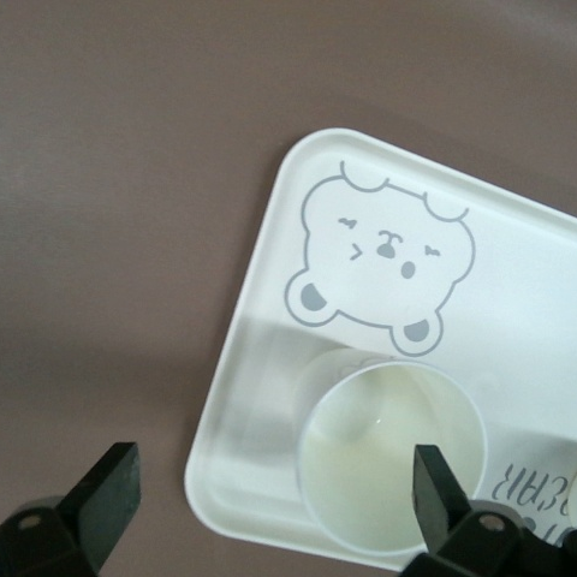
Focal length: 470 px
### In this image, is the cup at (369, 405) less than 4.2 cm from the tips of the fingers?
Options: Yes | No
No

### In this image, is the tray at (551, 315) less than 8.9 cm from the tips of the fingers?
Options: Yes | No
No

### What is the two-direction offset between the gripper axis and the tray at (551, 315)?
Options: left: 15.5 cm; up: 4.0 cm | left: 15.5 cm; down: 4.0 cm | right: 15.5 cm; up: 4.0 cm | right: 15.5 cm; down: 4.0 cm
right: 15.5 cm; up: 4.0 cm

